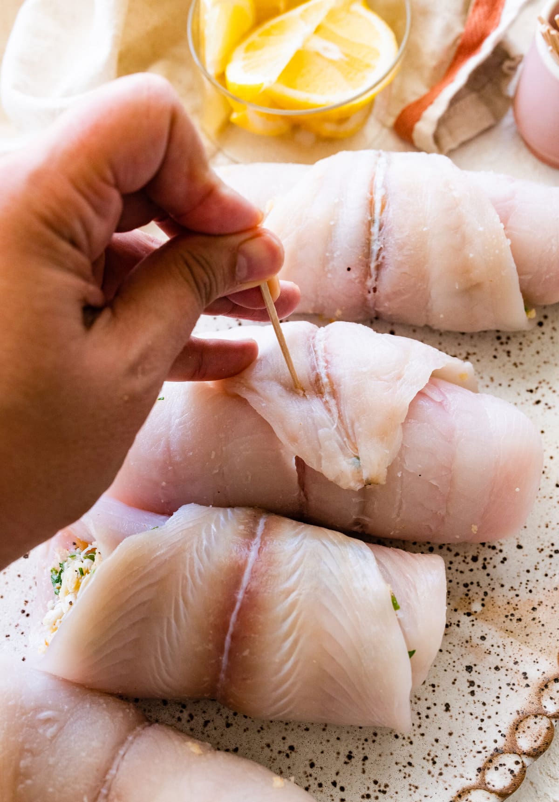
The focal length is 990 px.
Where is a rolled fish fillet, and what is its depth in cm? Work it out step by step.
Location: (344, 441)
Edge pixels: (142, 428), (540, 451)
Size in the image = √((540 - 142)² + (451 - 428)²) = 399 px
Actual size ≈ 11.2 cm
Depth = focal length × actual size / size in the image = 990 × 11.2 / 399 = 27.8 cm
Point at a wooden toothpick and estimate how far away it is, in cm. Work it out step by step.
Location: (280, 335)
Edge pixels: (262, 284), (303, 394)
Size in the image = √((303 - 262)² + (394 - 284)²) = 117 px
Actual size ≈ 3.0 cm
Depth = focal length × actual size / size in the image = 990 × 3.0 / 117 = 25.4 cm
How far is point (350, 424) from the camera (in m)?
0.27
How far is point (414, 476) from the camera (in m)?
0.28
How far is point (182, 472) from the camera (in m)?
0.28
